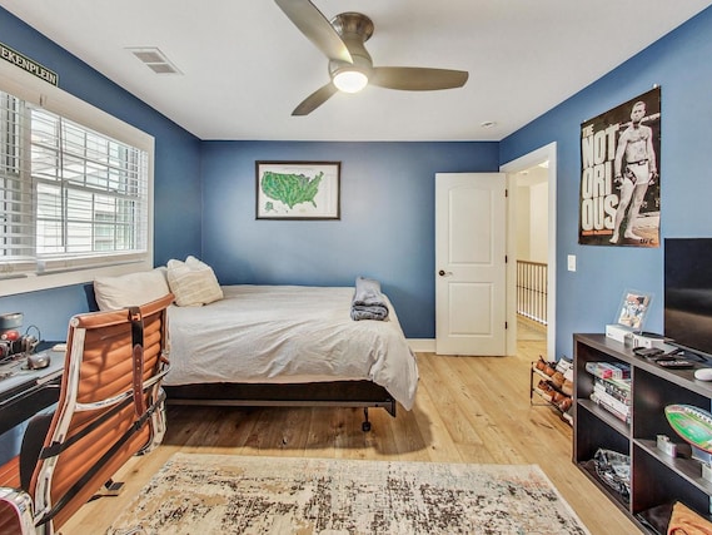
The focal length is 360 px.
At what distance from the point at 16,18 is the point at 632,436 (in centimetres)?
380

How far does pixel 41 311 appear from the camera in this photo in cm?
207

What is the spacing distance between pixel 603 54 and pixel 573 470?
2.50m

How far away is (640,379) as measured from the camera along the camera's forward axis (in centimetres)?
174

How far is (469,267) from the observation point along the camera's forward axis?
13.6ft

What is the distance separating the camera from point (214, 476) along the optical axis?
6.47ft

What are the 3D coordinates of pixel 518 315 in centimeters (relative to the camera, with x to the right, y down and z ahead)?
(291, 85, 649)

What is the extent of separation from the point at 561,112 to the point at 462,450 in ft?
9.10

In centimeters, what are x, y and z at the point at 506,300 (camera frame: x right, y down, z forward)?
(171, 37, 415)

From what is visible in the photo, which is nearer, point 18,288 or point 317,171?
point 18,288

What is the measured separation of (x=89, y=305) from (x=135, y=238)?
35.0 inches

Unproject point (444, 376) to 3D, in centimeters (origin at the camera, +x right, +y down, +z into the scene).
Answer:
(87, 107, 353)

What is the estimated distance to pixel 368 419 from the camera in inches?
103

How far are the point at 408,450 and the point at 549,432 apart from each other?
1034mm

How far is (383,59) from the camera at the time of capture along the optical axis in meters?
2.33

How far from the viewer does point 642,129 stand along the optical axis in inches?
86.8

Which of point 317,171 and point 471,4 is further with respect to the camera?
point 317,171

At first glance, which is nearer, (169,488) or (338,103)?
(169,488)

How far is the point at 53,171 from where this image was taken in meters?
2.16

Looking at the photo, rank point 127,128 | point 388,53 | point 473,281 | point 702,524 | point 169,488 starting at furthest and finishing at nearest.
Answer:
1. point 473,281
2. point 127,128
3. point 388,53
4. point 169,488
5. point 702,524

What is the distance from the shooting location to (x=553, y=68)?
244 centimetres

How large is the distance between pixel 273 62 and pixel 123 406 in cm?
216

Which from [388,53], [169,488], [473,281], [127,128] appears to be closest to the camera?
[169,488]
